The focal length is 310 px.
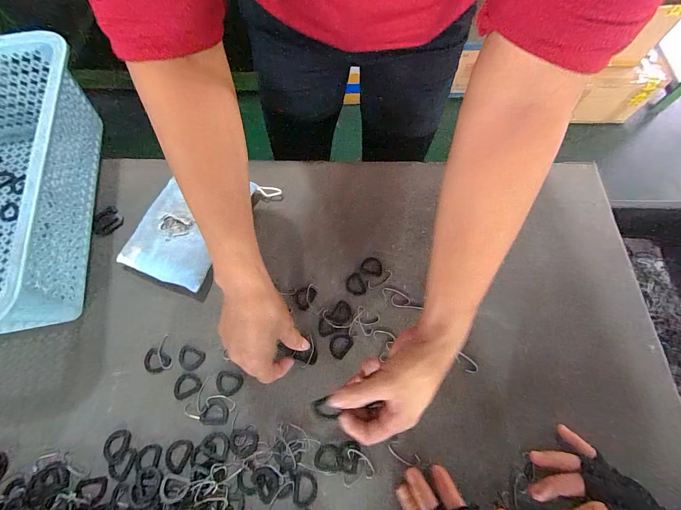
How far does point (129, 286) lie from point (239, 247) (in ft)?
0.698

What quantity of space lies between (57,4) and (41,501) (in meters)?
1.871

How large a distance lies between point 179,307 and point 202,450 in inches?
6.40

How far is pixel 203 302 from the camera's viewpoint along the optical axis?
0.382m

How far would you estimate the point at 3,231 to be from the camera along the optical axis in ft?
1.371

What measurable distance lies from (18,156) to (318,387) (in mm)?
567

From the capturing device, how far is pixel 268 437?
33.0 centimetres

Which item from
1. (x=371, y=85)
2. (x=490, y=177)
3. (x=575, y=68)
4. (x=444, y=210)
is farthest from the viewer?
(x=371, y=85)

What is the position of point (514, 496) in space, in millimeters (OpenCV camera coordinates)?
(180, 249, 317)

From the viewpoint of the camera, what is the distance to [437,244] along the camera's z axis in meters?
0.277

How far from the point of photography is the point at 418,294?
0.388 metres

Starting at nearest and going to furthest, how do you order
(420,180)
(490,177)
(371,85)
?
1. (490,177)
2. (420,180)
3. (371,85)

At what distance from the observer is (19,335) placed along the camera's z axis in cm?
36.5

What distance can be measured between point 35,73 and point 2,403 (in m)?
0.426

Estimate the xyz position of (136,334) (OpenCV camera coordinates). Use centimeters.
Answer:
(-24.7, 9.6, 36.9)

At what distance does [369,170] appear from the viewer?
450 millimetres

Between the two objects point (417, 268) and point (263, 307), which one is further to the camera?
point (417, 268)

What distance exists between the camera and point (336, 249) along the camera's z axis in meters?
0.410

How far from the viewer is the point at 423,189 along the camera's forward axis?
0.430 meters

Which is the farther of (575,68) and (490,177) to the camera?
(490,177)

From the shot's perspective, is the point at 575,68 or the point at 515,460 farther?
the point at 515,460

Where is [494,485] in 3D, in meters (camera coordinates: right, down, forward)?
(0.159, 0.239, 0.317)

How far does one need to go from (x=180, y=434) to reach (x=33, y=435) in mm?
161
